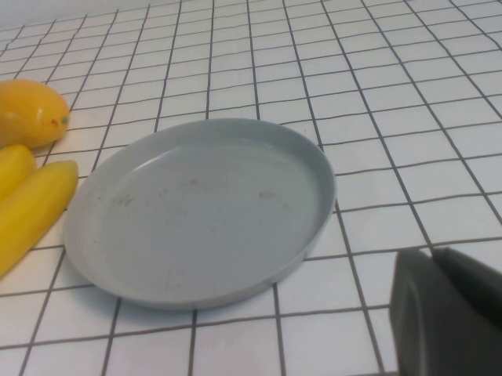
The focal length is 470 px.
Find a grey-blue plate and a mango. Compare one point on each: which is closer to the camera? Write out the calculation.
Grey-blue plate: pixel (205, 212), depth: about 35.3 cm
Mango: pixel (27, 113), depth: about 41.6 cm
Compare the depths: 35.3 < 41.6
Closer to the camera: grey-blue plate
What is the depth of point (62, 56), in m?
0.63
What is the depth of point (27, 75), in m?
0.59
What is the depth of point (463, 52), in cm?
49.7
